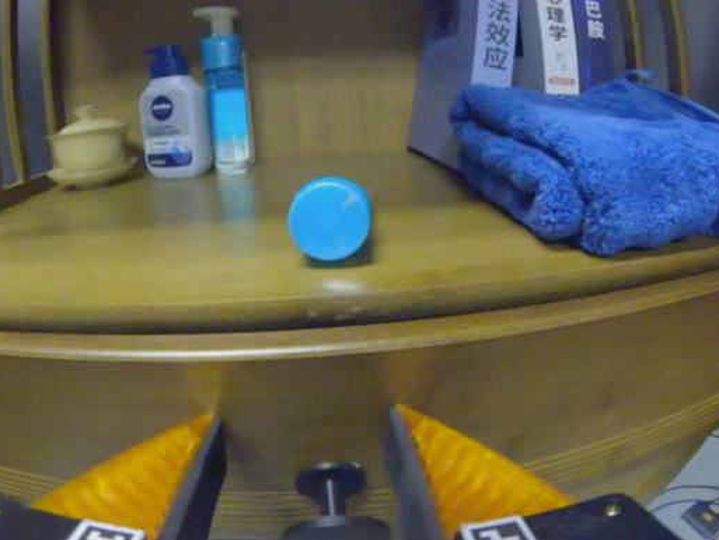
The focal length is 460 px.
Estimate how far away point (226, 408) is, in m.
0.133
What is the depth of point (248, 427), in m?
0.136
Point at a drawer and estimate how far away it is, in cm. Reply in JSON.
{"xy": [300, 408], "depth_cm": 13.4}
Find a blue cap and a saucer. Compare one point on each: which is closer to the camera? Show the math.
Blue cap: pixel (331, 219), depth ≈ 17.0 cm
Saucer: pixel (93, 178), depth ≈ 38.0 cm
Compare the depths: 17.0 < 38.0
Closer: blue cap
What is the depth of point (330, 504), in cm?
13.0
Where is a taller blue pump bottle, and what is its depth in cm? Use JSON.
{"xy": [229, 93], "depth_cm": 38.8}
